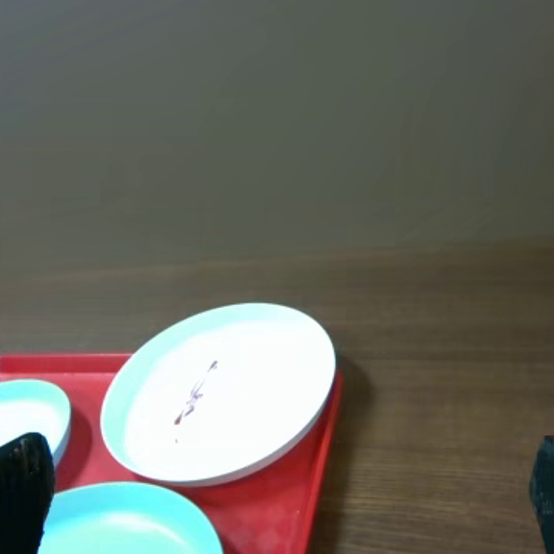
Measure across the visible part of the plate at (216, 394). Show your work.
Real size: about 17.6 cm
Edges: (110, 450), (330, 340)
Size in the image = sqrt((330 - 110)^2 + (450 - 340)^2) = 246 px
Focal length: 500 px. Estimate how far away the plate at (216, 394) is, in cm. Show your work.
Depth = focal length * real size / size in the image = 500 * 17.6 / 246 = 35.8 cm
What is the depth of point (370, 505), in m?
0.29
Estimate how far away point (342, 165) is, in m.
0.59
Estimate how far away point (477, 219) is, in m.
0.58
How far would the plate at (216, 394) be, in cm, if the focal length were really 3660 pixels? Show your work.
Depth = focal length * real size / size in the image = 3660 * 17.6 / 246 = 261.9 cm
